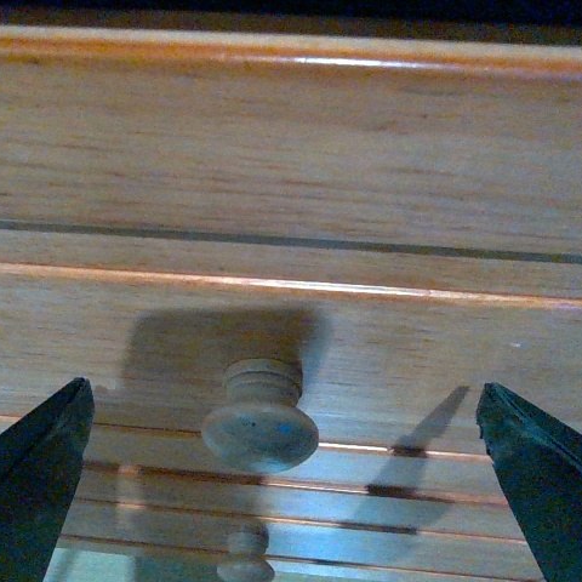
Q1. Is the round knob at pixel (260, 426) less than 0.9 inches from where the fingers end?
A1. Yes.

